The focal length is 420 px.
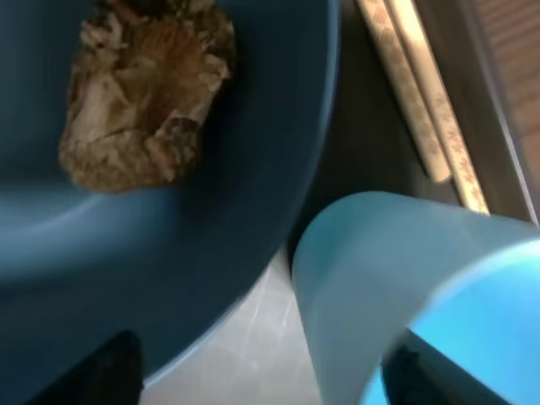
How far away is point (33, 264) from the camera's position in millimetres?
141

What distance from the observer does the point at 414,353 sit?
0.262ft

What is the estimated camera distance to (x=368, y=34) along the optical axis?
0.469 feet

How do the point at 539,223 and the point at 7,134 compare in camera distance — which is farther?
the point at 539,223

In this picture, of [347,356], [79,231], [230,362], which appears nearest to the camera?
[347,356]

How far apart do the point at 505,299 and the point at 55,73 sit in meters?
0.152

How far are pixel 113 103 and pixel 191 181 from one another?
0.034 m

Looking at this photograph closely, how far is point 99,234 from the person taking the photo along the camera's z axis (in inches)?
5.64

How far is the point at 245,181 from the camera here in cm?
11.8

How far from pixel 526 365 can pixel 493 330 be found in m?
0.012

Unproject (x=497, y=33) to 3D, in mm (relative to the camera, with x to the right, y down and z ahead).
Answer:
(84, -63, 156)

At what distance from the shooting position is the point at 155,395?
16.4cm

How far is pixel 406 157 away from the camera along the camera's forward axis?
0.157 metres

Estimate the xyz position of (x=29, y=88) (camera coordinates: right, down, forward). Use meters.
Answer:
(-0.075, -0.035, 0.129)

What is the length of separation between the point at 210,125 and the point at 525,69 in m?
0.124

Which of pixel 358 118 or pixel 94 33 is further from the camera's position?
pixel 358 118

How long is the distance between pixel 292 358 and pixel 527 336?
0.087m

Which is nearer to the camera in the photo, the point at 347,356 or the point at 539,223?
the point at 347,356

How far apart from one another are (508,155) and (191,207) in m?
0.123

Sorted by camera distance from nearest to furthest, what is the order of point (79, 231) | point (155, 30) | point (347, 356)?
1. point (347, 356)
2. point (155, 30)
3. point (79, 231)

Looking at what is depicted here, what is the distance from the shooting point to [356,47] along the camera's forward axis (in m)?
0.144

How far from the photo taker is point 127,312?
125 mm

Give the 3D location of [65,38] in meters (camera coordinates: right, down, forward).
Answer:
(-0.063, -0.050, 0.127)
